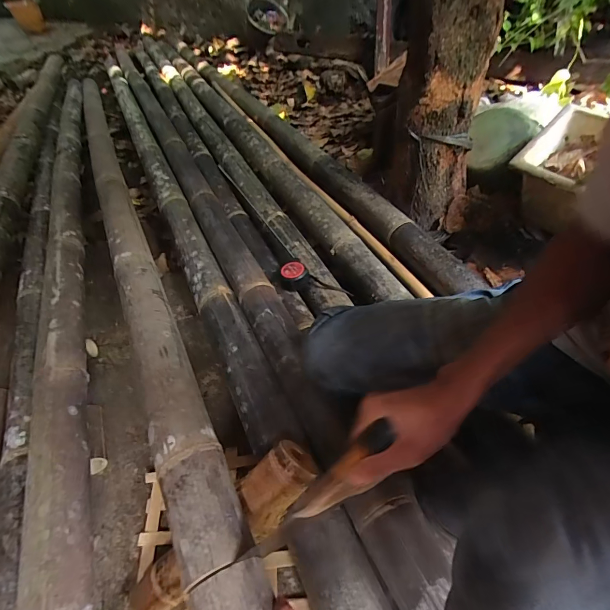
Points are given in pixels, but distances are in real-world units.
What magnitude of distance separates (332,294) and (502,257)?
0.58 m

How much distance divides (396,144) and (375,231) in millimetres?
272

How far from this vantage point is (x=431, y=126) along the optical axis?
34.85 inches

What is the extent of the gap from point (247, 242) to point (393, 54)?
1283mm

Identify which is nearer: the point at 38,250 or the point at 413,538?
the point at 413,538

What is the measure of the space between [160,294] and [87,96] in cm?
184.6

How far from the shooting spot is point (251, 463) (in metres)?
0.66

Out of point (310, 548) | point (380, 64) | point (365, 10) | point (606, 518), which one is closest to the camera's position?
point (606, 518)

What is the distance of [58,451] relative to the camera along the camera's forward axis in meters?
0.57

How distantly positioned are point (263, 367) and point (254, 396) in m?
0.06

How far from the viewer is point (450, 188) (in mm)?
995

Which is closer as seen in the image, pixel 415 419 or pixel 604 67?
pixel 415 419

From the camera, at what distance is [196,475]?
1.463 ft

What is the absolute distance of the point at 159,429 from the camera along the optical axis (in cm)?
49.4

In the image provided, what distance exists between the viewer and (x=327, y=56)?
1.89 meters

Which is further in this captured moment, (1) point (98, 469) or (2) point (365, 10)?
(2) point (365, 10)

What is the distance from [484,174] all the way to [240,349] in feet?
2.83

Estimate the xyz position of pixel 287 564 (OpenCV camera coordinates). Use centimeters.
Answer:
(-2.8, 41.7, 56.4)

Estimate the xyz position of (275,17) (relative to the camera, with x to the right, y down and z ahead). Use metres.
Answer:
(-0.179, -1.766, 2.157)

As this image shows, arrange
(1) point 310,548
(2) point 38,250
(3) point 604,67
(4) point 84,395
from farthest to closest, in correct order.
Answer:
(3) point 604,67, (2) point 38,250, (4) point 84,395, (1) point 310,548

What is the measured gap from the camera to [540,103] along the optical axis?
114.5 cm

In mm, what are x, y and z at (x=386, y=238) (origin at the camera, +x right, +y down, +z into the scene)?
(236, -193, 1014)

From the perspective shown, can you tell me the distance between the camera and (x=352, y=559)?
0.47 meters
